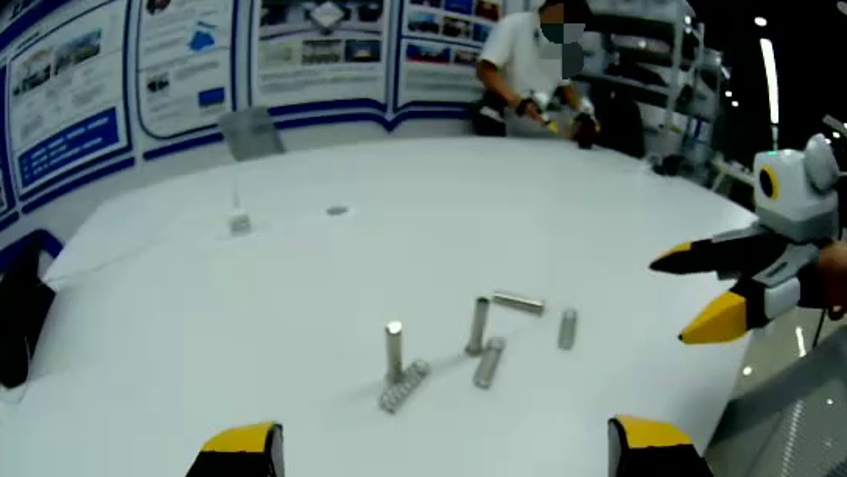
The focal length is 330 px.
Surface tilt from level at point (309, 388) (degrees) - 0°
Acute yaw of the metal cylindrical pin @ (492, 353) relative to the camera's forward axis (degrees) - 25°
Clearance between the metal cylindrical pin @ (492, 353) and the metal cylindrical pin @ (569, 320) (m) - 0.06 m
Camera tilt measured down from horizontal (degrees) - 27°
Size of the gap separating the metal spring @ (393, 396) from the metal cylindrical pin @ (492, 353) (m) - 0.04 m
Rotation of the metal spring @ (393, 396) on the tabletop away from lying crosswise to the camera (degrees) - 57°
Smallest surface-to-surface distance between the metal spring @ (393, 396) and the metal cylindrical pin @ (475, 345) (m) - 0.04 m
